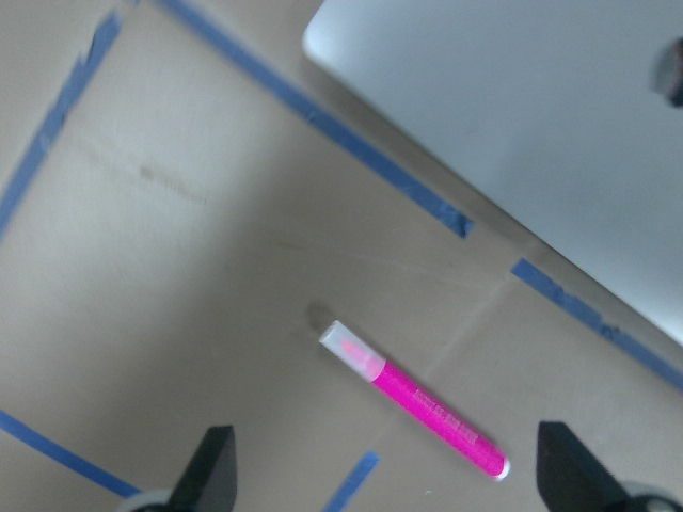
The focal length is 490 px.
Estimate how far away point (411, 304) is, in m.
0.273
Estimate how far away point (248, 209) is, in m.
0.262
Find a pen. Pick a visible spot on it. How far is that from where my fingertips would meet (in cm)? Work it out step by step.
Where the fingertips would meet: pixel (382, 435), depth ≈ 16.0 cm
Pen: pixel (374, 367), depth ≈ 26.7 cm
Forward = object depth − fingertip depth = 26.7 − 16.0 = 10.7 cm
Right of the fingertips ≈ 0.4 cm
Down from the fingertips ≈ 0.2 cm
Straight-line distance = √(forward² + right² + down²) = √(10.7² + 0.4² + 0.2²) = 10.7 cm
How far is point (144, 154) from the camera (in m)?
0.255
